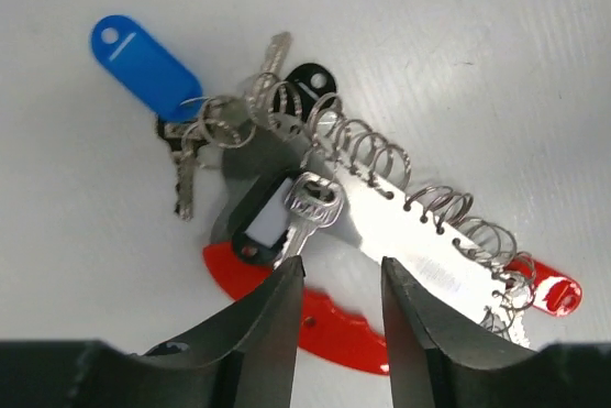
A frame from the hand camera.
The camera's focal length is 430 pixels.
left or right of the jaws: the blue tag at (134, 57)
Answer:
Left.
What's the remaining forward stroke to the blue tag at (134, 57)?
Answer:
Around 7.5 cm.
